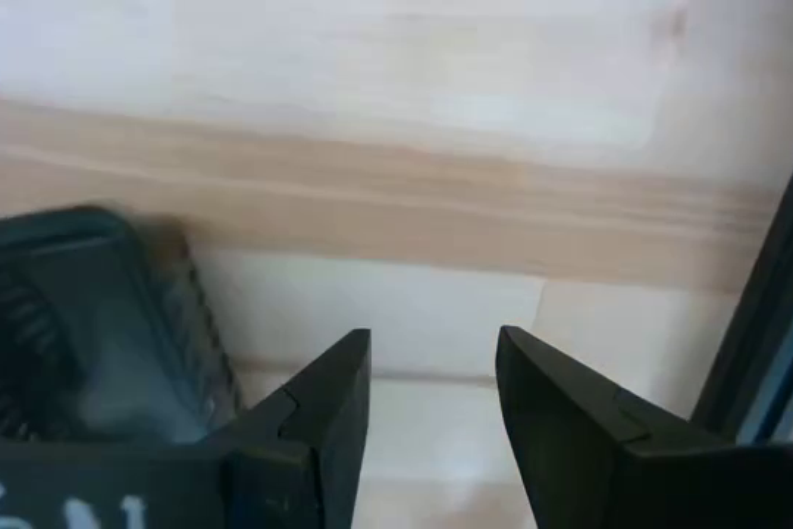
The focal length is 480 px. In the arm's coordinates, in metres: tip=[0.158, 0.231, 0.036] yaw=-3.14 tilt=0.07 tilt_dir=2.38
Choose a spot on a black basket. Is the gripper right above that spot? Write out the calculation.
Black basket: pixel (68, 351)
Where the gripper would land: (412, 255)
Offset right in the picture ≈ -0.110 m
Offset up in the picture ≈ -0.024 m
Picture right, in the arm's axes = (cos(yaw), sin(yaw)) = (cos(-3.14), sin(-3.14)) = (-1.000, -0.002)
Picture up, in the arm's axes = (-sin(yaw), cos(yaw)) = (0.002, -1.000)
Move = offset right · picture right + offset up · picture up = -0.110 · (-1.000, -0.002) + (-0.024) · (0.002, -1.000) = (0.110, 0.024) m
New position = tip + move = (0.158, 0.231) + (0.110, 0.024) = (0.268, 0.255) m
Distance to move = √(0.110² + 0.024²) = 0.113 m
Lined up (within 0.02 m)? 0.113 ≥ 0.02, so no
